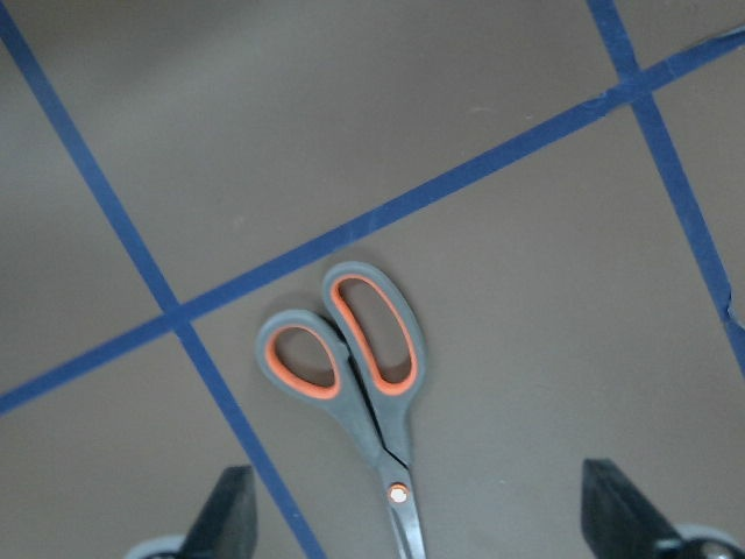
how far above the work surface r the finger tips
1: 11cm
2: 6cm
1
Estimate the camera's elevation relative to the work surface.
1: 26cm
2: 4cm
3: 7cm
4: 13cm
1
